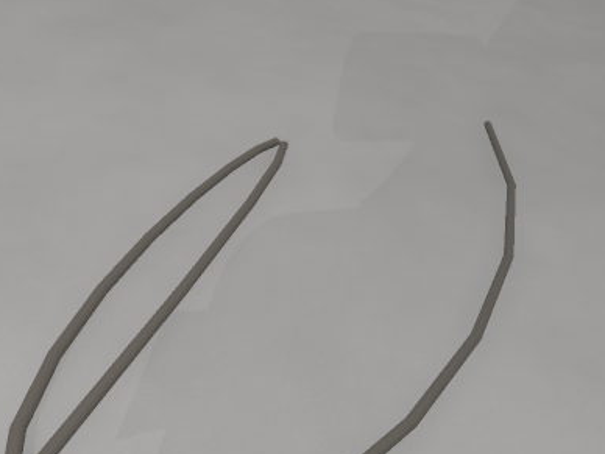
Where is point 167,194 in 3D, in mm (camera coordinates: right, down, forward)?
(-41, -10, 191)

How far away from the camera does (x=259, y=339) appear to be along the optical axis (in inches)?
5.77

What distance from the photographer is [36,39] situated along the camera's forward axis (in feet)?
0.896

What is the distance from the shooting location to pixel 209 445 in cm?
12.3

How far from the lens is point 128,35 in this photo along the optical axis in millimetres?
289

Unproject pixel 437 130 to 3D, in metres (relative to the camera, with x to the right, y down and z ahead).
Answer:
(0.055, -0.039, 0.245)

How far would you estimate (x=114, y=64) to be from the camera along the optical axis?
26.2 cm

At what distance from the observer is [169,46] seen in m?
0.284

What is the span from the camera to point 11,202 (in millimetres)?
181

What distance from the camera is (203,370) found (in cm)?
13.8

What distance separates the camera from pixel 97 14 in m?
0.304

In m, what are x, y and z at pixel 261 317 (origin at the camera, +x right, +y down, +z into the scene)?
(-0.010, 0.023, 0.153)
